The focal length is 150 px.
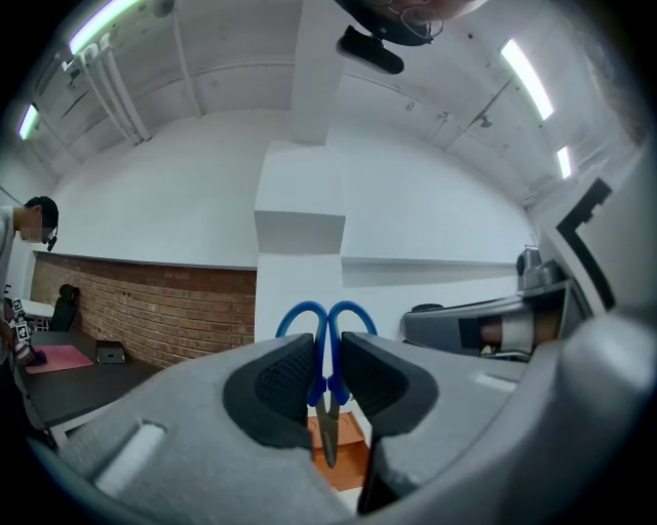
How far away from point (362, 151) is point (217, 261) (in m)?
1.36

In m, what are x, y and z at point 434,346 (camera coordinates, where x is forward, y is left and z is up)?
(0.082, -0.071, -0.058)

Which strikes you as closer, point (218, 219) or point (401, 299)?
point (218, 219)

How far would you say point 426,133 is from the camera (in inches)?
56.79

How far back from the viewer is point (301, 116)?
0.65 m

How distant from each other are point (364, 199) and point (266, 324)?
92.0cm

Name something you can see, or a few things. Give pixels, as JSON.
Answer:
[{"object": "scissors", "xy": [326, 349]}, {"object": "person", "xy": [4, 238]}]

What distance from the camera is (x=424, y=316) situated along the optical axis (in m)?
0.09

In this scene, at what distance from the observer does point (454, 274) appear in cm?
113.3

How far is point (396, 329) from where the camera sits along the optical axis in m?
0.91

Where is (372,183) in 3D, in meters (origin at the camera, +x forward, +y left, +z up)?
(1.029, -0.318, 0.549)

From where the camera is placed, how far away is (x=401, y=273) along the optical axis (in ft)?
3.39

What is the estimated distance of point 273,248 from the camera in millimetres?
720

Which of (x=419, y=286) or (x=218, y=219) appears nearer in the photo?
(x=218, y=219)

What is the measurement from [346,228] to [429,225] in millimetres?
675

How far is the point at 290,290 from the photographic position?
69.4 centimetres

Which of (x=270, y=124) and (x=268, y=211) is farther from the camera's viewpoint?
(x=270, y=124)

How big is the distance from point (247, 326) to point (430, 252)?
1.24m
